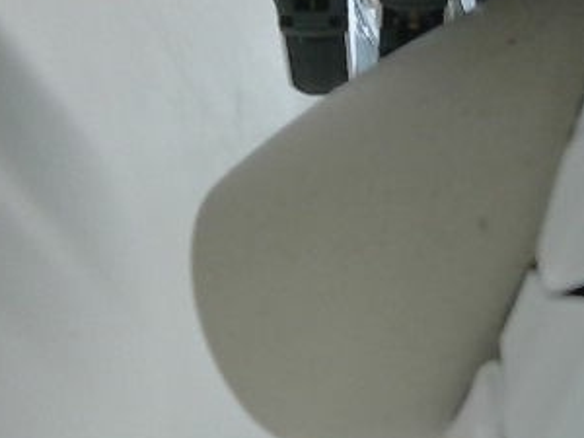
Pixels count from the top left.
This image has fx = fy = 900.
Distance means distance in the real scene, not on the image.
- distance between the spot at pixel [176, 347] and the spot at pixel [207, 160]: 9.5 cm.
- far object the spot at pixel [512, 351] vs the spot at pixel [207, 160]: The spot at pixel [207, 160].
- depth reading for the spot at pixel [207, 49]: 43.9 cm.
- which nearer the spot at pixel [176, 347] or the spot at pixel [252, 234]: The spot at pixel [252, 234].
